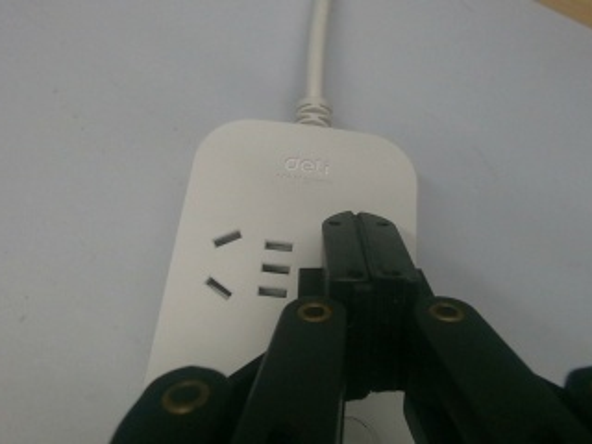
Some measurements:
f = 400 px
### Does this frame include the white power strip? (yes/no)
Yes

